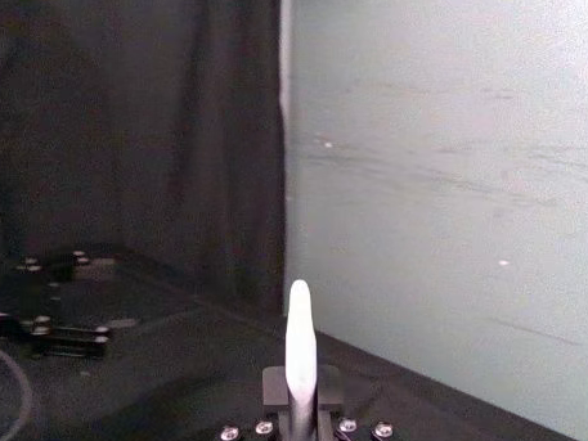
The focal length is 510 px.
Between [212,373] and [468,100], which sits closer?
[212,373]

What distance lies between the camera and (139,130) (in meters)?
0.861

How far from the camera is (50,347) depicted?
36.0 centimetres

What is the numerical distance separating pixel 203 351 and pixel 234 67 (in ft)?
1.773

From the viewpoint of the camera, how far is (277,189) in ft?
3.109

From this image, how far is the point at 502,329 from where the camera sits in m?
0.778

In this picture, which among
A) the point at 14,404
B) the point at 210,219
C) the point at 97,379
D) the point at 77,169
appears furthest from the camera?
the point at 210,219

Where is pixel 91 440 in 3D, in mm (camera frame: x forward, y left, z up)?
(408, 163, -178)

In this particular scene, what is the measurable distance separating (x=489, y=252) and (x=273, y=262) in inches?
15.52

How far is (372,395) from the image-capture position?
0.485 meters

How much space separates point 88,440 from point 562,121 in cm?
65.9

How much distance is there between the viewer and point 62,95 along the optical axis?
0.778 metres

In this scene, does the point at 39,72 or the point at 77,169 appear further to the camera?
the point at 77,169

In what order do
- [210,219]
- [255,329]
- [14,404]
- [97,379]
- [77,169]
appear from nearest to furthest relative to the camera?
1. [14,404]
2. [97,379]
3. [255,329]
4. [77,169]
5. [210,219]

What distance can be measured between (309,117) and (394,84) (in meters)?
0.180

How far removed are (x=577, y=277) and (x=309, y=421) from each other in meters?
0.668

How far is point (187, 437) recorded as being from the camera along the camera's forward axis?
0.418 m

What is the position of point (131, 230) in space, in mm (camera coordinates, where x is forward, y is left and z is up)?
(909, 295, -18)

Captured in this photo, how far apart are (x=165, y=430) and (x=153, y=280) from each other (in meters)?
0.337

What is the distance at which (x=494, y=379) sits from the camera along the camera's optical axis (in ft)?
2.625

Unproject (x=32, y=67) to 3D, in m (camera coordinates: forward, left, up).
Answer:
(0.738, 0.399, 0.234)

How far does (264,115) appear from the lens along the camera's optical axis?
91.9cm

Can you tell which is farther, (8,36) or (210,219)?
(210,219)
